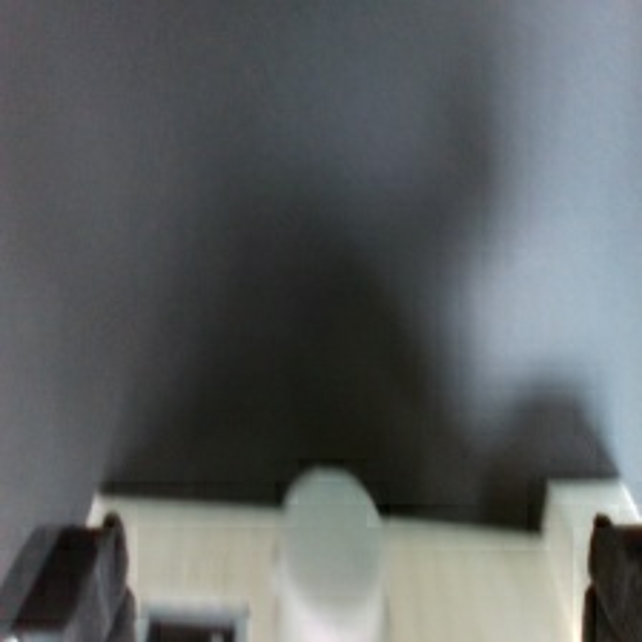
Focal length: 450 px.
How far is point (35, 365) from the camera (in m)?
0.110
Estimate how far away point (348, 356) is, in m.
0.111
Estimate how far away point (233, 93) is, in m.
0.093
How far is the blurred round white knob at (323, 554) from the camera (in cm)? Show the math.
Physical size ~ 1.9 cm
Edges: (279, 554), (382, 554)
Size in the image = 382 - 279 = 103 px
Distance = focal length * physical size / size in the image = 450 * 1.9 / 103 = 8.3 cm
